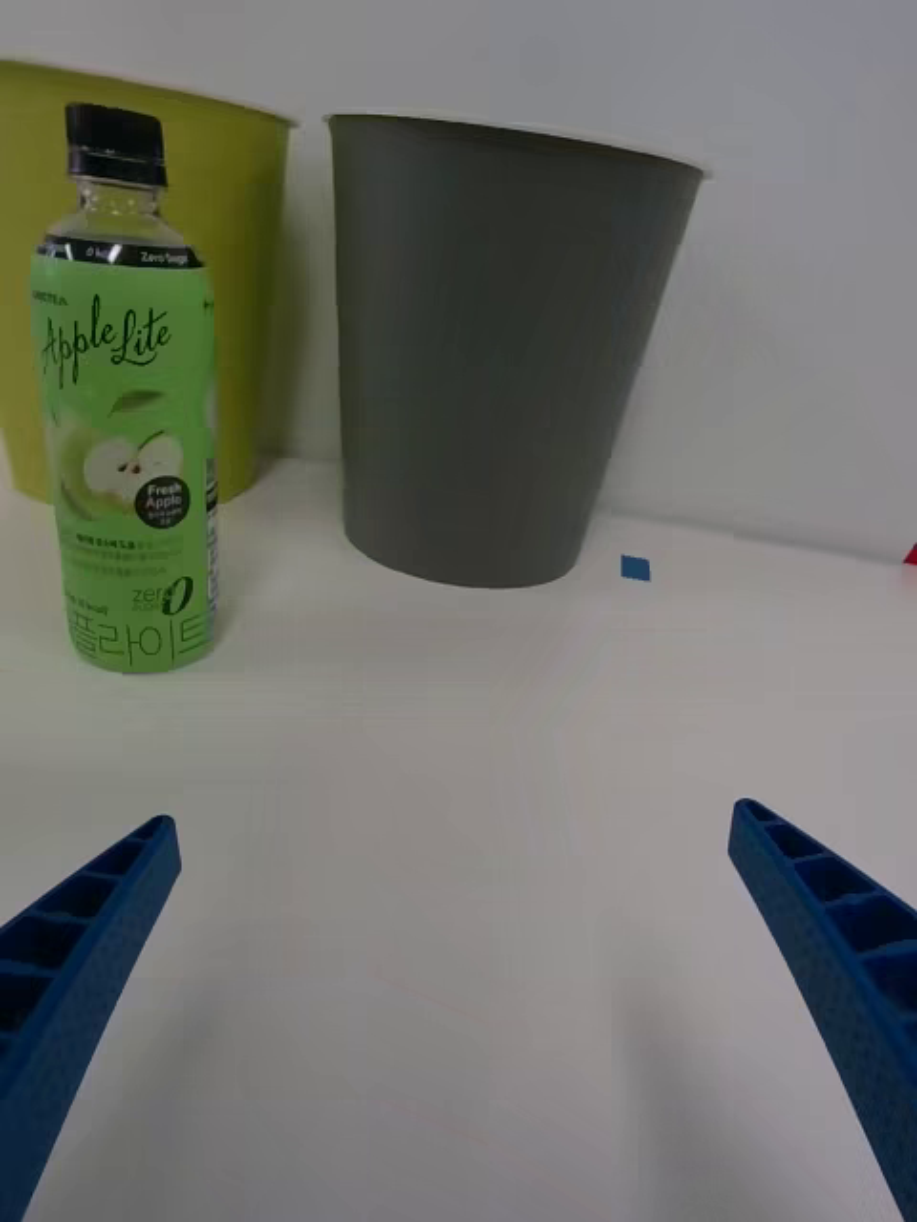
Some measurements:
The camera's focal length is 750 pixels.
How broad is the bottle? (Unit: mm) 59 mm
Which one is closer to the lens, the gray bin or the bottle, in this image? the bottle
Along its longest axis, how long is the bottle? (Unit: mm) 205 mm
